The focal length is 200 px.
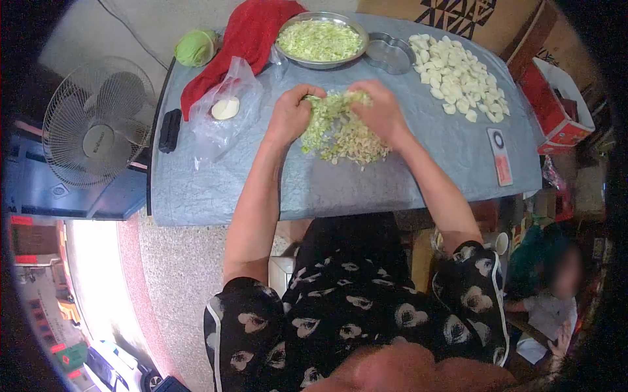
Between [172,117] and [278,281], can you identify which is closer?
[172,117]

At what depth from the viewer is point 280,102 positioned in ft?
1.004

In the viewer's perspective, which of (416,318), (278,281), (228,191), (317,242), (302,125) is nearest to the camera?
(416,318)

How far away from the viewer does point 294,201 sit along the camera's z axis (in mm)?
371

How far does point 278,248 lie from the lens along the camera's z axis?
1061 millimetres

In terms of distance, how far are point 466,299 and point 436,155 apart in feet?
0.965

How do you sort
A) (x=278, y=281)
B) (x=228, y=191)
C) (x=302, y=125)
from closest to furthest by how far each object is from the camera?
(x=302, y=125)
(x=228, y=191)
(x=278, y=281)

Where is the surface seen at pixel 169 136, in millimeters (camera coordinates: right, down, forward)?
(-348, -141, 378)

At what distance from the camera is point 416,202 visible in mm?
369

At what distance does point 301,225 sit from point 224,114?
814 millimetres

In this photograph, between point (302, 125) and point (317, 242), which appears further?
point (317, 242)

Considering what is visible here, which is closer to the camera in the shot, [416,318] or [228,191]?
[416,318]

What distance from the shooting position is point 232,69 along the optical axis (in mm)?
252

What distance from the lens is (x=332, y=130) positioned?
1.230 ft

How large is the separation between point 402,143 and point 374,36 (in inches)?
13.35

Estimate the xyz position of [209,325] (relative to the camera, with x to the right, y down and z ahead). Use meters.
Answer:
(-0.158, 0.198, 0.226)

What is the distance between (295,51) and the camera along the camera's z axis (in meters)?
0.334

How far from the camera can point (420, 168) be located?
298 millimetres

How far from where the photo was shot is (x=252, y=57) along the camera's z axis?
35.5 cm

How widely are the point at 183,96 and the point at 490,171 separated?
2.528 ft

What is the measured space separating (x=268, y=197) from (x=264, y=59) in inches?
12.12

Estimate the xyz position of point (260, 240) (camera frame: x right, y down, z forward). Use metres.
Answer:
(-0.090, 0.077, 0.322)

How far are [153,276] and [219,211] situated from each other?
133.4 centimetres
